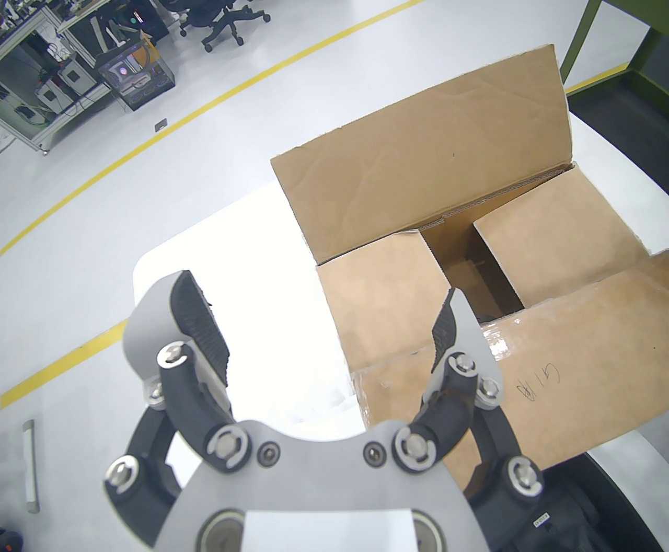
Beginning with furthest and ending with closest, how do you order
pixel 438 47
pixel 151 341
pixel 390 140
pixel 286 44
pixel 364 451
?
pixel 286 44
pixel 438 47
pixel 390 140
pixel 151 341
pixel 364 451

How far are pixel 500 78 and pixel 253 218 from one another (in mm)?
461

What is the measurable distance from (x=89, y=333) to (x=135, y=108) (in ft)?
6.789

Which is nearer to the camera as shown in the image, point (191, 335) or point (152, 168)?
point (191, 335)

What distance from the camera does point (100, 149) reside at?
205.5cm

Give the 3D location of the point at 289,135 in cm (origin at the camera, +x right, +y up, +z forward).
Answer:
(-22.6, 89.4, 153.8)

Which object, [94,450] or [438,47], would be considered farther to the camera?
[438,47]

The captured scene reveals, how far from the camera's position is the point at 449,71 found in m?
1.431

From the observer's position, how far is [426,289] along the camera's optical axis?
23.8 cm

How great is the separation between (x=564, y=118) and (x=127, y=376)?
1696mm

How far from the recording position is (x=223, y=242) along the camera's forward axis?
541 mm

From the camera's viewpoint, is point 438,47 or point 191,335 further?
point 438,47

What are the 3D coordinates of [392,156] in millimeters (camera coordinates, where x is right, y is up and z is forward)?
(70, 127, 257)

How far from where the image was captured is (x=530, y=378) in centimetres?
19.4

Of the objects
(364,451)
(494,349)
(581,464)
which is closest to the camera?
(364,451)

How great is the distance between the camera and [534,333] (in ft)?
0.663

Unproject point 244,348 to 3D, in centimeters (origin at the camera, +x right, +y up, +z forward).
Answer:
(-14.5, -12.5, 44.4)

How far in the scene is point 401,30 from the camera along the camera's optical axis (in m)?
1.675

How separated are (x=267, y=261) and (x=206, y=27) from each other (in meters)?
3.521

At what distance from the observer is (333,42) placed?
70.78 inches

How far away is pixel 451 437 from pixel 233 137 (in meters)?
1.984

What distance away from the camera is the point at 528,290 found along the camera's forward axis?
254 mm

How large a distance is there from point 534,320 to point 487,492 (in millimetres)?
199
